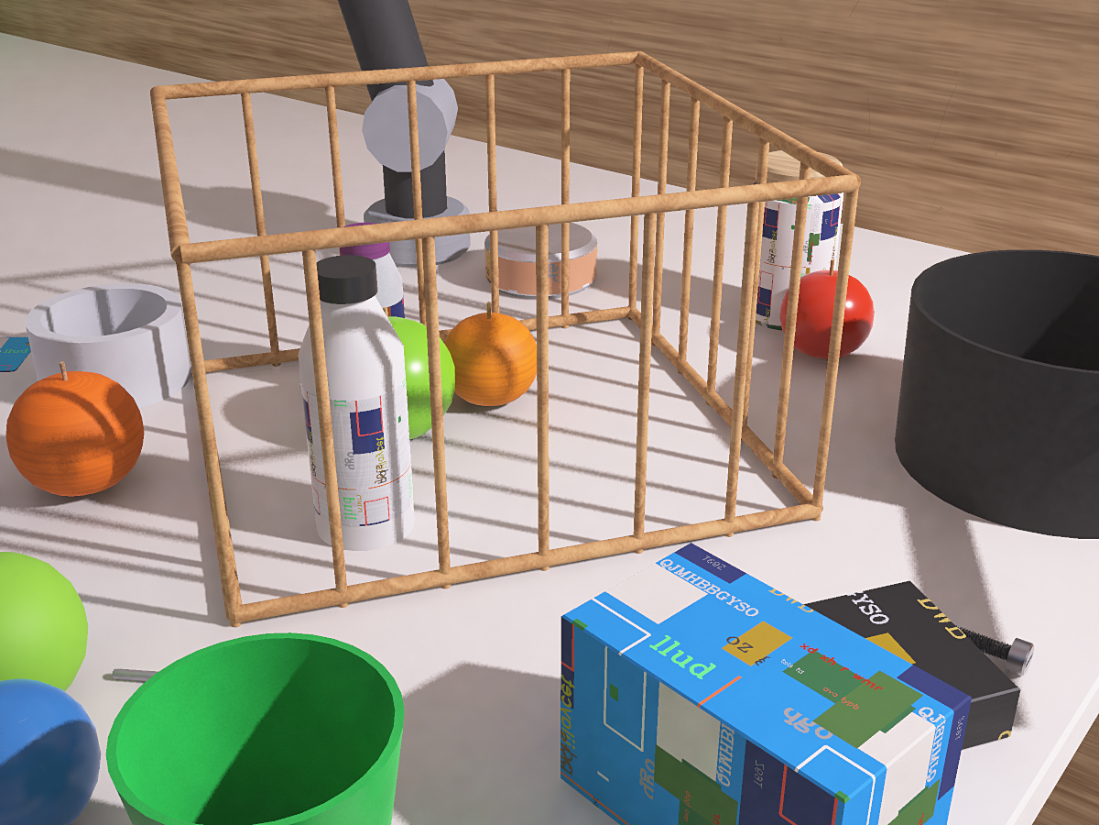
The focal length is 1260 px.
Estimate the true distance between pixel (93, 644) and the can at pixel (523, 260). 17.5 inches
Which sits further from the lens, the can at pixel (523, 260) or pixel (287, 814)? The can at pixel (523, 260)
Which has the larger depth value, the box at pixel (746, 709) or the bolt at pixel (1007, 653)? The bolt
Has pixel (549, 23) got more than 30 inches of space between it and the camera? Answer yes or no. Yes
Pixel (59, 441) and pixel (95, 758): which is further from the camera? Pixel (59, 441)
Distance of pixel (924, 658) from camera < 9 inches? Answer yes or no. No
